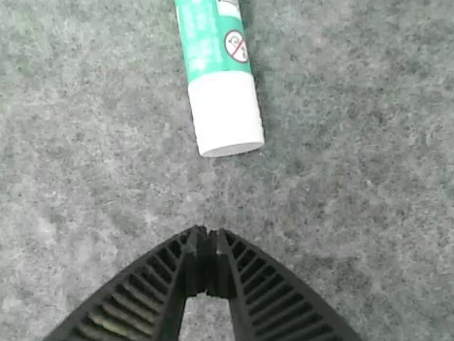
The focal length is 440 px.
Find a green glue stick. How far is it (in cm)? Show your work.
Position in the image: (212, 43)
Edge pixels: (182, 47), (245, 36)
Size in the image = sqrt((245 - 182)^2 + (47 - 36)^2) = 64 px
Real size: about 1.9 cm
Depth = focal length * real size / size in the image = 440 * 1.9 / 64 = 13.1 cm
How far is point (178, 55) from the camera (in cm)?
14.6
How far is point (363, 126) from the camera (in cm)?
14.0
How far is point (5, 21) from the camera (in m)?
0.150
